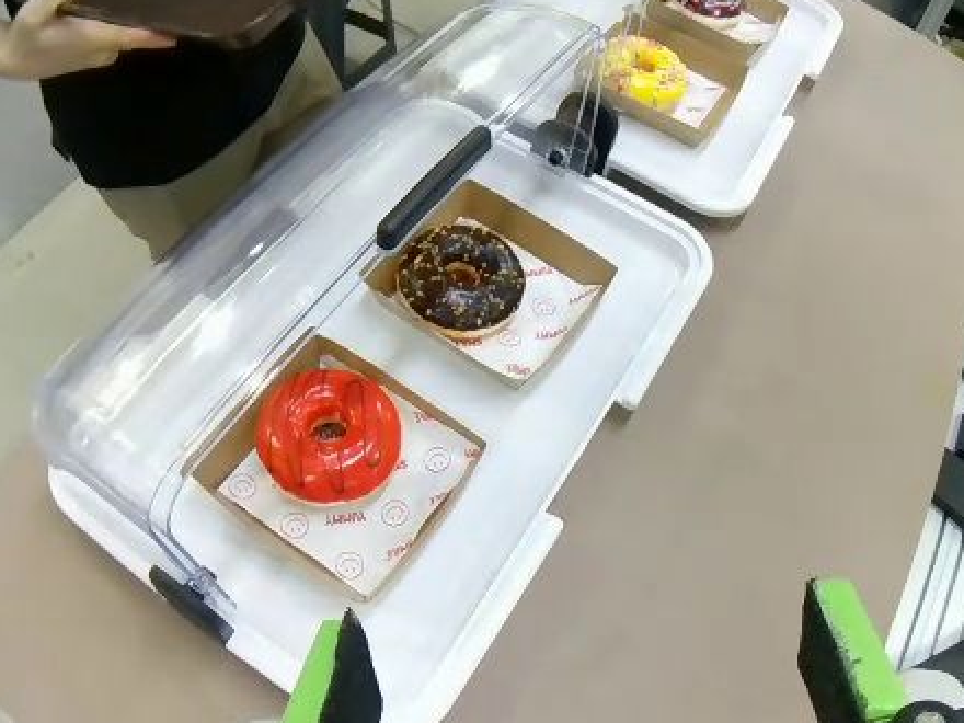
A tray lid slides in from the camera's right side. Which is hidden last: the yellow sprinkled donut at pixel <645, 71> or the red donut at pixel <329, 426>? the red donut
If the red donut at pixel <329, 426> were slid straight toward the white paper liner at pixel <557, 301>, would it move right or left across the image? right
If the yellow sprinkled donut at pixel <645, 71> were exchanged with the chocolate donut at pixel <461, 279>, would the yellow sprinkled donut at pixel <645, 71> have to travel leftward in the camera's view? yes
